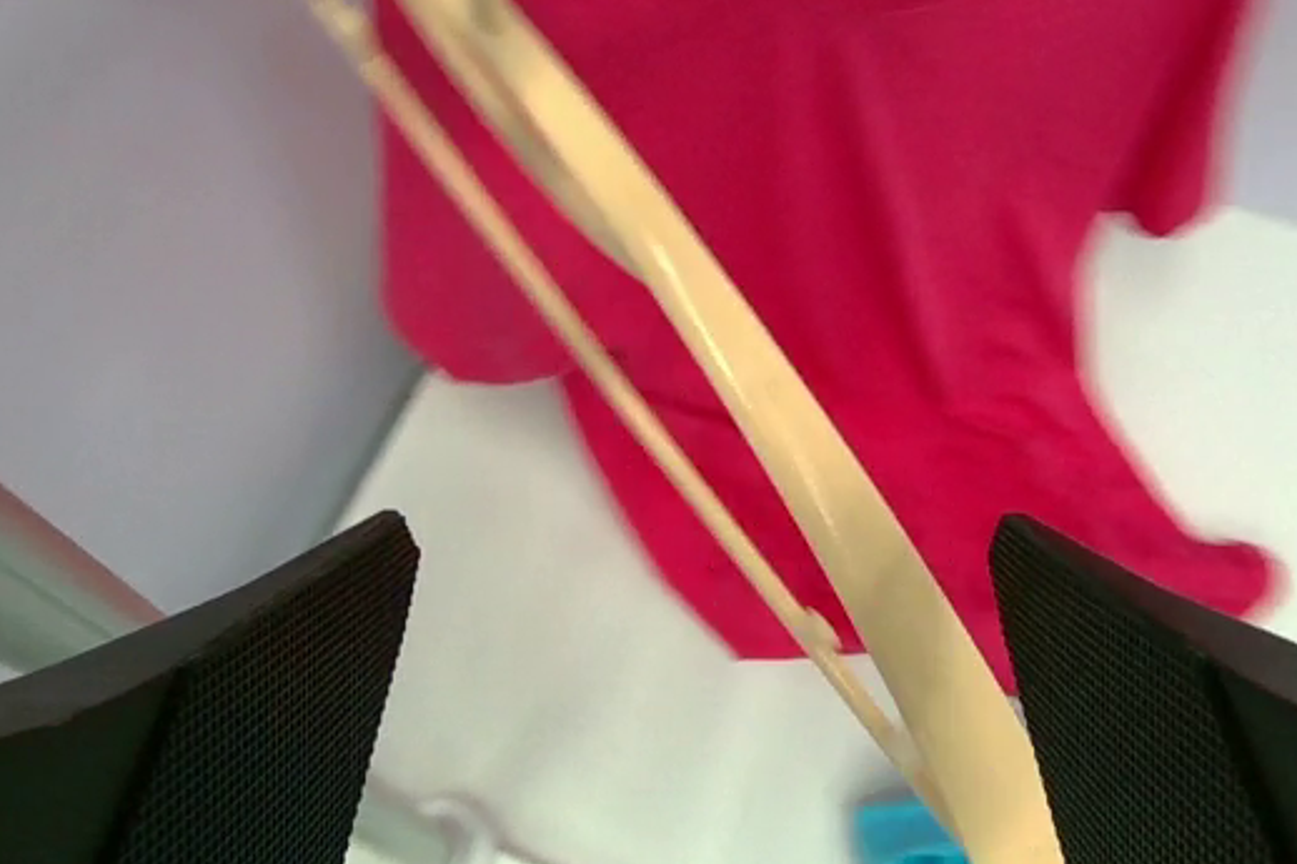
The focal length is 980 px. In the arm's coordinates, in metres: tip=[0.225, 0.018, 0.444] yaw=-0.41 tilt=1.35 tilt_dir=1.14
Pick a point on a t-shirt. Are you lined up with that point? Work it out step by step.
T-shirt: at (895, 149)
Going straight down, the gripper lands at: (658, 821)
Offset right in the picture ≈ 0.099 m
Offset up in the picture ≈ 0.274 m
Picture right, in the arm's axes = (cos(yaw), sin(yaw)) = (cos(-0.41), sin(-0.41)) = (0.917, -0.399)
Picture up, in the arm's axes = (-sin(yaw), cos(yaw)) = (0.399, 0.917)
Move = offset right × picture right + offset up × picture up = 0.099 × (0.917, -0.399) + 0.274 × (0.399, 0.917) = (0.200, 0.212) m
Goal = tip + move = (0.225, 0.018) + (0.200, 0.212) = (0.425, 0.230) m
Length of the move = √(0.200² + 0.212²) = 0.291 m
Lined up (within 0.02 m)? 0.291 ≥ 0.02, so no
